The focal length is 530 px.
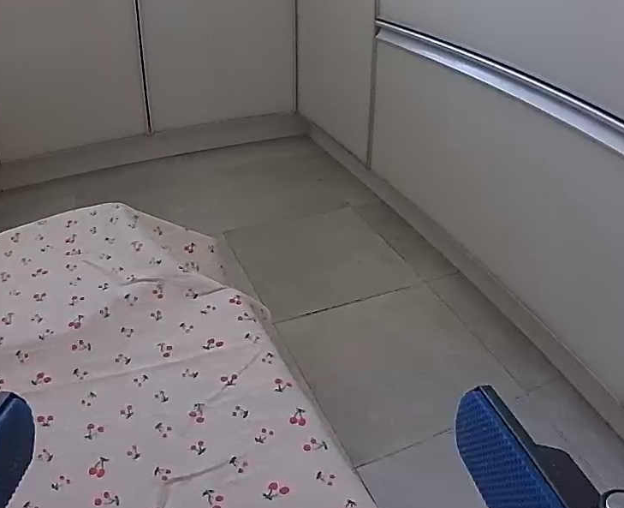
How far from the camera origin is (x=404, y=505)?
1.937 ft

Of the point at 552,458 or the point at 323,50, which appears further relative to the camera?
the point at 323,50

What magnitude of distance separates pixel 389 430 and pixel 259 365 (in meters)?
0.333

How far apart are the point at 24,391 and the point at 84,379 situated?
5.4 cm

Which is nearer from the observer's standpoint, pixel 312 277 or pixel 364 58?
pixel 312 277

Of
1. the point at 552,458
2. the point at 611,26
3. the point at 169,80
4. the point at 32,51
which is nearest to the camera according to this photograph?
the point at 552,458

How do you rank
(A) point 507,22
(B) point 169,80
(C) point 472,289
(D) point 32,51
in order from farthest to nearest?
(B) point 169,80
(D) point 32,51
(C) point 472,289
(A) point 507,22

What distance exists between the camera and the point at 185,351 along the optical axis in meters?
0.435

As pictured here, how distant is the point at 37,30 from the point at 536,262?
3.672 feet

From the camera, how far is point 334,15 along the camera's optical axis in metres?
1.096

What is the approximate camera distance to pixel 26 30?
0.997 meters

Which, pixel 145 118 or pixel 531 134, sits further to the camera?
pixel 145 118

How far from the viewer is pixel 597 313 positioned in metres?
0.633

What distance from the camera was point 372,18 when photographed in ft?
3.162

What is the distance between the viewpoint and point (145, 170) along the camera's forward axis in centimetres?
130.0

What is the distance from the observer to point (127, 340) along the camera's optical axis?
0.440 meters

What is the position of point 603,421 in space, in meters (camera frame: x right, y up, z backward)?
(0.450, -0.249, -0.686)

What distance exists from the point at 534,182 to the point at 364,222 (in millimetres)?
474

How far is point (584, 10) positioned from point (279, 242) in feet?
2.337

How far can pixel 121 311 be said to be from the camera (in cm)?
46.3

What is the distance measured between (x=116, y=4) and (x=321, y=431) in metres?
1.083

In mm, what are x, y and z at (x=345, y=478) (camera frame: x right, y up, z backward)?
(26, -153, -340)

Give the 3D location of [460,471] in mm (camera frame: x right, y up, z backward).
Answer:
(200, -280, -630)
